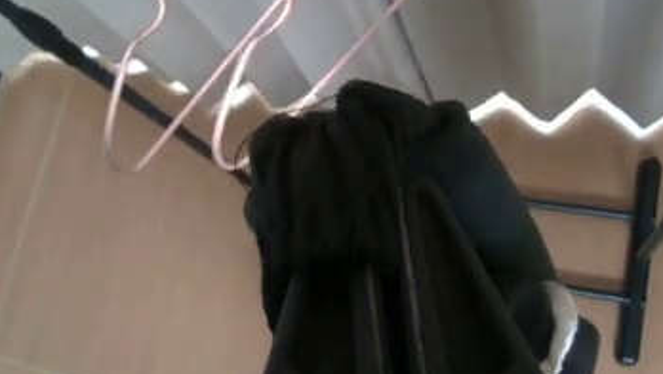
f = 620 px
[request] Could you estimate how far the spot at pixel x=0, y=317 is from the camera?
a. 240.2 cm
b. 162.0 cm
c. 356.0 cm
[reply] b
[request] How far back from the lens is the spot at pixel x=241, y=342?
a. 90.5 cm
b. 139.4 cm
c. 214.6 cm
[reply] b
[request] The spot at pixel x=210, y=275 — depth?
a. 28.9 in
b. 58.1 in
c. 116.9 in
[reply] b
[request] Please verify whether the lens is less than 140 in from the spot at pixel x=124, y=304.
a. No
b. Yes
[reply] b
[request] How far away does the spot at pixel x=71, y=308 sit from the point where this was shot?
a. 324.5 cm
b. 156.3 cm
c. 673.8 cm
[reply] b
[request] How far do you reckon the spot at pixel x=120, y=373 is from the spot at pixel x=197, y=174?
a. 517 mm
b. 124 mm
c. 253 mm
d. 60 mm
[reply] a
